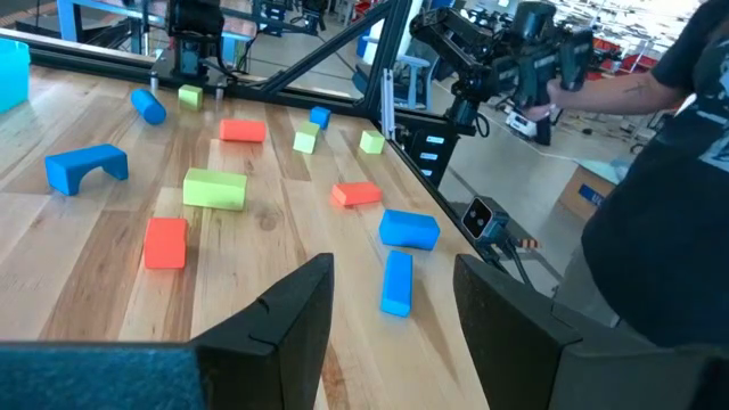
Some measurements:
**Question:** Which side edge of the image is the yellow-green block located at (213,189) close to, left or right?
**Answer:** left

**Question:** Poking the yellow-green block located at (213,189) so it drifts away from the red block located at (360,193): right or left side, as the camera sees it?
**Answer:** right

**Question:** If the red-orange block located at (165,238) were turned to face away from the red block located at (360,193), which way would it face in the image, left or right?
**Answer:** left

